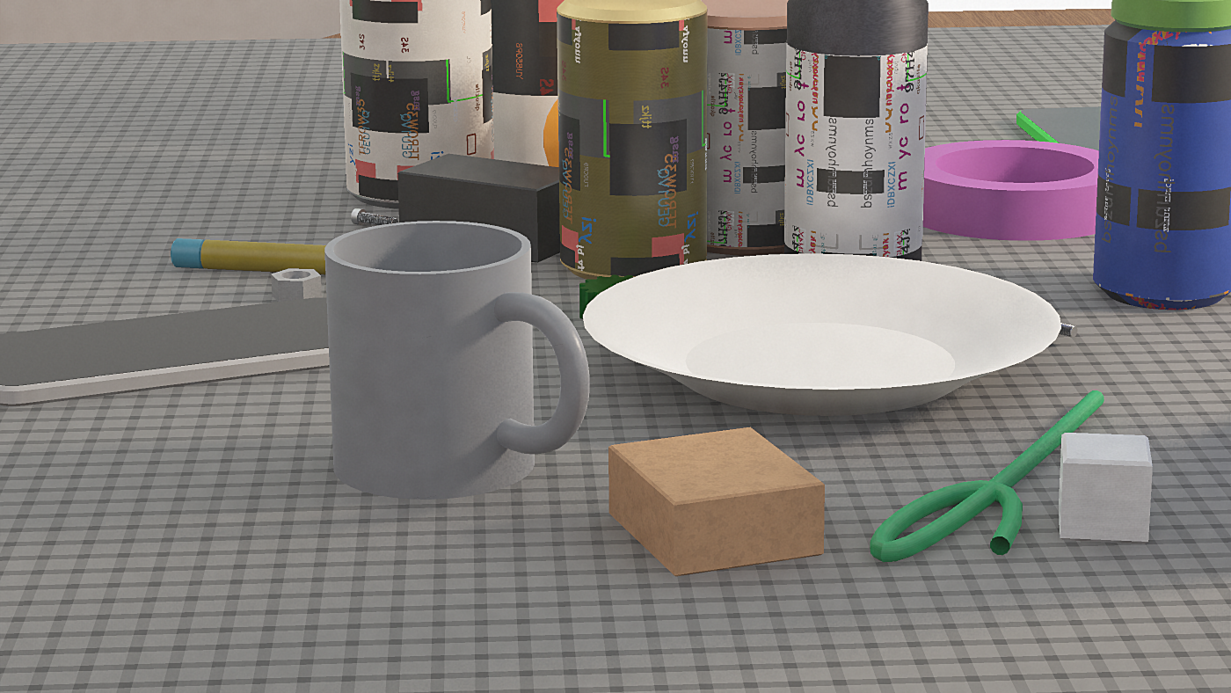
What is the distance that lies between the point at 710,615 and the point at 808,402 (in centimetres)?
18.4

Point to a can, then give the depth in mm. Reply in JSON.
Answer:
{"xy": [631, 134], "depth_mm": 1163}

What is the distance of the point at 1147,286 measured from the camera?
1137 mm

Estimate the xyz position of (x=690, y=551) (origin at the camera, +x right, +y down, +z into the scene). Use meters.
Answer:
(0.024, 0.065, 0.858)

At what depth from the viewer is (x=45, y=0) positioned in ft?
15.57

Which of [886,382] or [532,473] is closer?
[532,473]

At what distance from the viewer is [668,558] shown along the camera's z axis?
861mm

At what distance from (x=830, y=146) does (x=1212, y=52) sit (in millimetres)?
165

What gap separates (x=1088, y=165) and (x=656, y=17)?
0.27 m

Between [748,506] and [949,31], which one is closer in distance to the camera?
[748,506]

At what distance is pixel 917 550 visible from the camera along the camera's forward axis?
0.87 meters

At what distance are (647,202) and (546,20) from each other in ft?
0.75

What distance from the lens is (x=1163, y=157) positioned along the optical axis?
1.12 meters

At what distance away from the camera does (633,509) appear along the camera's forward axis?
88.8 centimetres

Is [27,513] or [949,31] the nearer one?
[27,513]

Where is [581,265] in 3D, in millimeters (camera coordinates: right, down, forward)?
(-15, -36, 1190)

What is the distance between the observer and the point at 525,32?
137.4cm

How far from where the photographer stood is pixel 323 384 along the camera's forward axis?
105.3 centimetres
